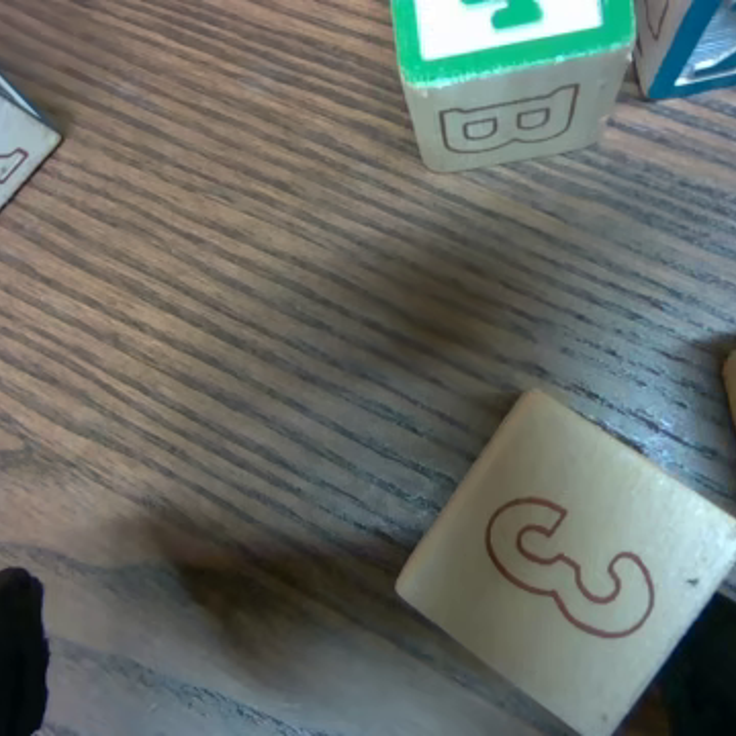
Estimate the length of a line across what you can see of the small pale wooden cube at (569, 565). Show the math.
Physical size ≈ 2.9 cm
Opposite edges: (459, 489), (678, 640)
Apparent size = √((678 − 459)² + (640 − 489)²) = 266 px
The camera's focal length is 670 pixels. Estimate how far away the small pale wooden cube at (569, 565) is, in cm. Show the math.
Distance = focal length × physical size / apparent size = 670 × 2.9 / 266 = 7.3 cm
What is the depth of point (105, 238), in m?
0.125
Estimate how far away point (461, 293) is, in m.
0.112
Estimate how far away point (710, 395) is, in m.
0.103
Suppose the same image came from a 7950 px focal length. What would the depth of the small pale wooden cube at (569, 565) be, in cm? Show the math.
Distance = focal length × physical size / apparent size = 7950 × 2.9 / 266 = 86.7 cm
